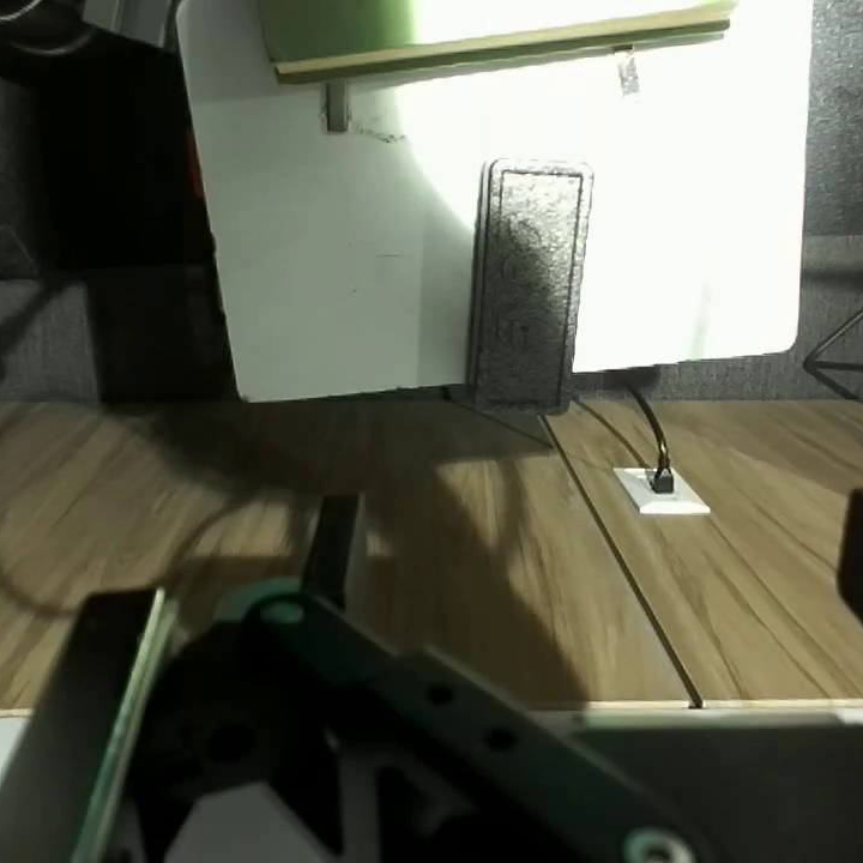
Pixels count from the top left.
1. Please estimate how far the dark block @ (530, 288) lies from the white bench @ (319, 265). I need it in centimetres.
approximately 10.9 centimetres
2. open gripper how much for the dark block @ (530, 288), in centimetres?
approximately 5.5 centimetres
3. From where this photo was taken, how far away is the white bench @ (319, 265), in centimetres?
approximately 45.2 centimetres
